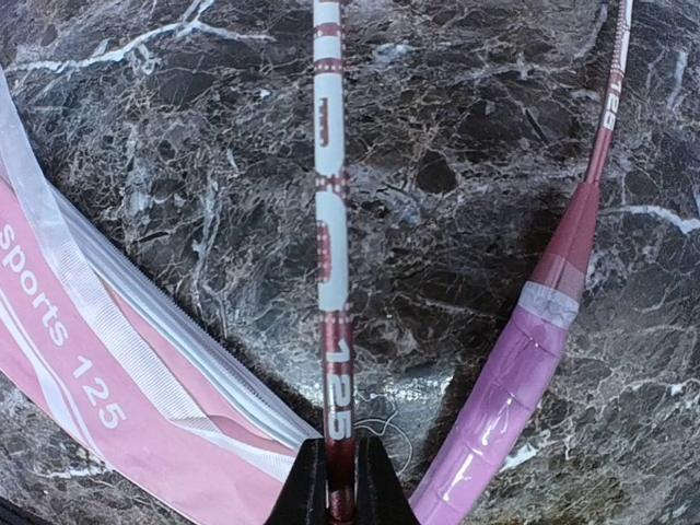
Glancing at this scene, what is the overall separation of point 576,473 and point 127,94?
297 mm

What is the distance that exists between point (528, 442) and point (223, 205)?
0.575 feet

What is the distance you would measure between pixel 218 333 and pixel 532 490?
0.17 m

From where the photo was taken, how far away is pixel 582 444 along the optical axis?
143 mm

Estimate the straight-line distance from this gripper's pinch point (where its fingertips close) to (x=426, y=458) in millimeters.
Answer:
81

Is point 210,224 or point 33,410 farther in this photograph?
point 33,410

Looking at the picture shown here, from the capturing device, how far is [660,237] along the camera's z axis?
129 mm

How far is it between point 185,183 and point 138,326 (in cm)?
6.7

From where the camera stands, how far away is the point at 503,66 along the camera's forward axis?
5.20 inches

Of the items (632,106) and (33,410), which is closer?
(632,106)

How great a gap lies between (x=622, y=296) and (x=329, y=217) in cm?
14.4

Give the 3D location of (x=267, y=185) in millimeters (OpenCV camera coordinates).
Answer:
(-30, -32, 149)

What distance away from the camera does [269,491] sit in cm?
15.2

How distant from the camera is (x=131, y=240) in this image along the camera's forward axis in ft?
0.53

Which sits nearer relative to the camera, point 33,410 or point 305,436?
point 305,436

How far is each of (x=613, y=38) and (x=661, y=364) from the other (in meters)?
0.16

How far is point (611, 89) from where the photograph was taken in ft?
0.36

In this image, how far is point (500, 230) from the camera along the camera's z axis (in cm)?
14.0

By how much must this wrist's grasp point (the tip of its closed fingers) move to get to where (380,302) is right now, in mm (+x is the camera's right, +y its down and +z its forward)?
(16, -36, 55)

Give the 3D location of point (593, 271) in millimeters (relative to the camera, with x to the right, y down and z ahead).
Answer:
(109, 4, 136)

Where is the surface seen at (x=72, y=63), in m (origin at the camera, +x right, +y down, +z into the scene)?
(-0.154, -0.115, 0.156)

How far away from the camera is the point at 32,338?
0.16m

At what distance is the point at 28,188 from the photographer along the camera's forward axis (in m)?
0.15

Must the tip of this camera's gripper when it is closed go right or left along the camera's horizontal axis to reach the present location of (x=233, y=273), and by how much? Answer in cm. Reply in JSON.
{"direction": "left", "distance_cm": 4.6}

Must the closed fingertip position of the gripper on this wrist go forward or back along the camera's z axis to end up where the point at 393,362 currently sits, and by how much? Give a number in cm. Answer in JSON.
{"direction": "forward", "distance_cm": 5.7}
